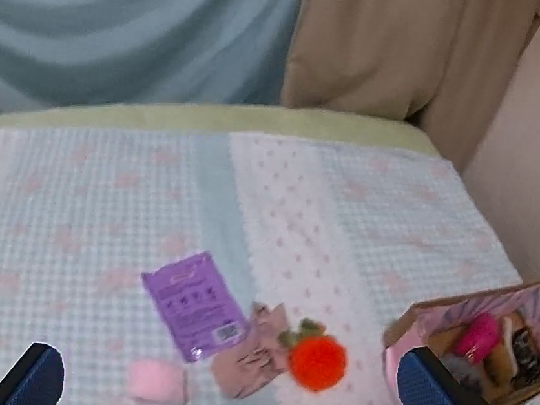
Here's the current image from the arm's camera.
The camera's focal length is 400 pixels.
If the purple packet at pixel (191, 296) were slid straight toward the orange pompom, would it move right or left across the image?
right
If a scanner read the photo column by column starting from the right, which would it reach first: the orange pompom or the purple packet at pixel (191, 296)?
the orange pompom
